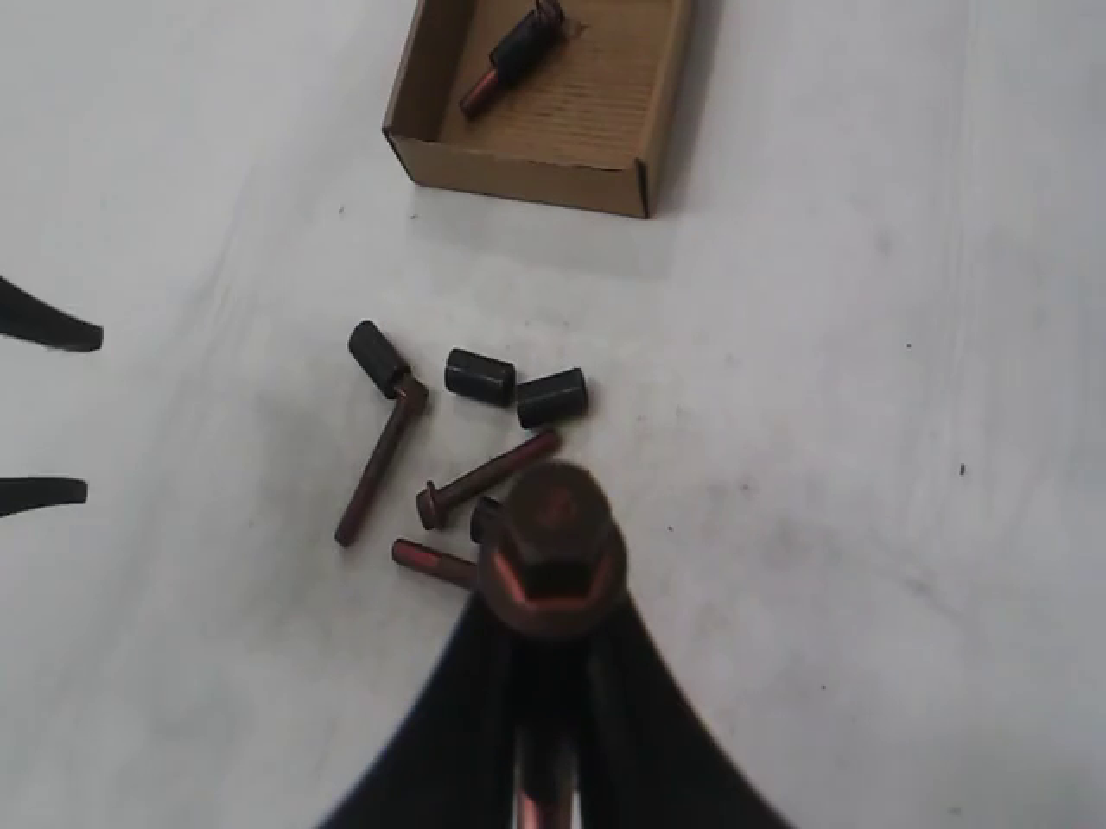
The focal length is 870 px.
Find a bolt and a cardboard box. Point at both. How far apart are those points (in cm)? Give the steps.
Bolt: pixel (436, 501), depth ≈ 39.0 cm
Cardboard box: pixel (574, 137), depth ≈ 45.8 cm
Offset across the image ≈ 19.2 cm
Depth offset = 45.8 - 39.0 = 6.8 cm
Straight-line distance = sqrt(offset across the image^2 + depth offset^2) = sqrt(19.2^2 + 6.8^2) = 20.4 cm
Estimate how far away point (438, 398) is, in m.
0.425
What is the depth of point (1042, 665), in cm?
32.3
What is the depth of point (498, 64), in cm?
46.2
